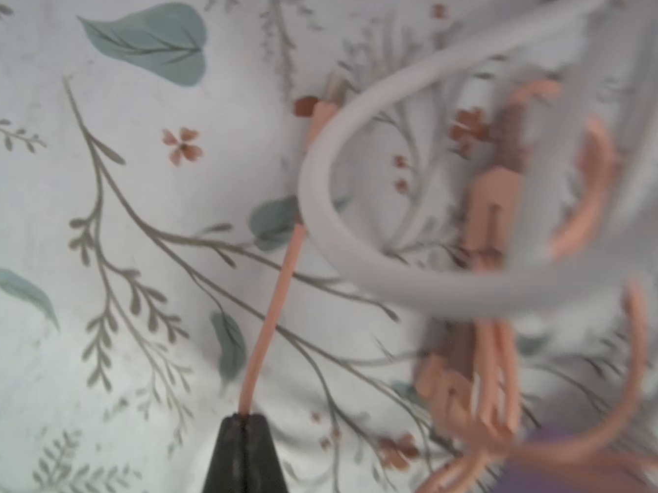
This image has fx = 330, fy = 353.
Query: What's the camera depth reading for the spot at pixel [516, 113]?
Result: Around 113 mm
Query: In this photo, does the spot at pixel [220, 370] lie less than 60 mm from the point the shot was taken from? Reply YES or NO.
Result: NO
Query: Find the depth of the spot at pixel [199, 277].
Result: Around 97 mm
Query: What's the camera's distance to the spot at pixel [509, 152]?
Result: Around 114 mm
